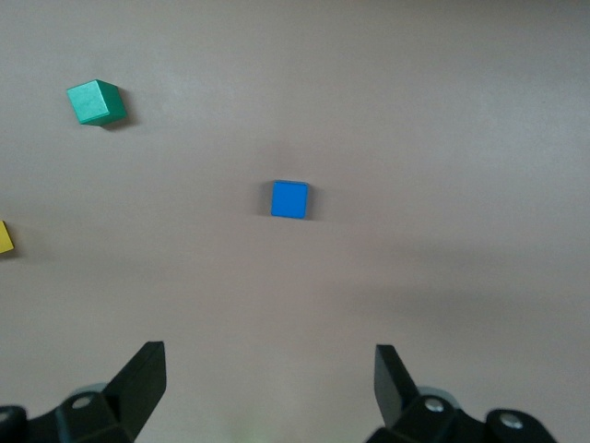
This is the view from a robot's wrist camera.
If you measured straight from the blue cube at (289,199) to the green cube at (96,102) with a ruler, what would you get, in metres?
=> About 0.302 metres, straight-line.
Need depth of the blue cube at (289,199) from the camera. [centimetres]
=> I'd say 51.2 centimetres.
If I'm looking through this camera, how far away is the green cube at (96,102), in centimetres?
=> The camera is 49.3 centimetres from the green cube at (96,102).
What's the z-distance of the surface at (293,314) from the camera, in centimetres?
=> Somewhere near 60.5 centimetres.
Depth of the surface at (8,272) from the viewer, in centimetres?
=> It's roughly 60.6 centimetres from the lens.
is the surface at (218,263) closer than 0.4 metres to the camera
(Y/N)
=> N
